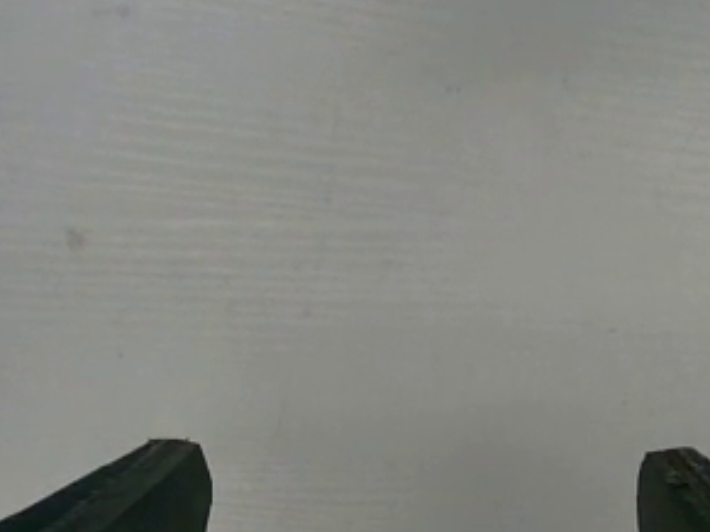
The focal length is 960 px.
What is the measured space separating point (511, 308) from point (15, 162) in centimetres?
16.0

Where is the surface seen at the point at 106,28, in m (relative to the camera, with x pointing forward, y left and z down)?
(0.299, 0.073, -0.070)

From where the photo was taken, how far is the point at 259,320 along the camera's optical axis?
31.2 cm

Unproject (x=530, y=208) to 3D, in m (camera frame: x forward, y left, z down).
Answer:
(0.308, -0.057, -0.018)

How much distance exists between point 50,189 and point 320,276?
0.284 ft

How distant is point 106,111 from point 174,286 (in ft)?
0.186

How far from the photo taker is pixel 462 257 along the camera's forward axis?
31.0 centimetres

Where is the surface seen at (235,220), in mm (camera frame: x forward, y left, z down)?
(307, 37, -14)

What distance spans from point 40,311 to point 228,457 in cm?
7.5

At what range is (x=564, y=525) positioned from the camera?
1.061ft

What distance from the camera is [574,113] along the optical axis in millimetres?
304

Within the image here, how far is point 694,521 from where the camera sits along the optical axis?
0.364 ft

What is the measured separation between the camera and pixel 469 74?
302 millimetres

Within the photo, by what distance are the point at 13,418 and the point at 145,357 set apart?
4.7cm

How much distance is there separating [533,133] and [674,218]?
5.5 cm

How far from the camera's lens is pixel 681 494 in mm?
118

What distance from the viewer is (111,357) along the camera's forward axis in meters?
0.313

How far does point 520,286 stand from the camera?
311 mm
